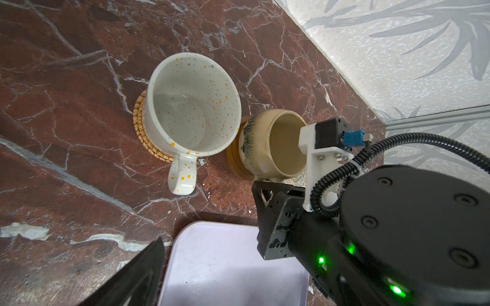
Q1. Give the two-axis move, ignoring depth, that centers the gripper on the white mug at <193, 106>.
A1. 71 mm to the left, 33 mm up.

Q2. Left or right: which way must the jaws travel to line up with the beige mug at <261, 161>?
A2. Right.

Q3. Forward distance along the gripper's axis, fingertips to the white mug at <193, 106>?
A3. About 180 mm.

